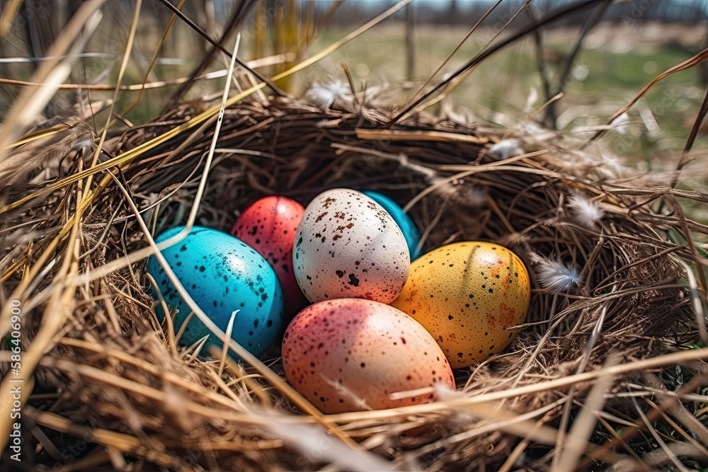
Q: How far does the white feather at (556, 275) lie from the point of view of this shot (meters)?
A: 0.24 meters
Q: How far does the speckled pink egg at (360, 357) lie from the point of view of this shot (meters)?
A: 0.20 meters
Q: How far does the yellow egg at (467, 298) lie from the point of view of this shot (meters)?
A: 0.24 meters
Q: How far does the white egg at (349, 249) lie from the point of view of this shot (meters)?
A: 0.23 meters
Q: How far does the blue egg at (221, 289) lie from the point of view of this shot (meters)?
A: 0.23 meters
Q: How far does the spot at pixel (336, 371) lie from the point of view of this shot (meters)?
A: 0.20 meters
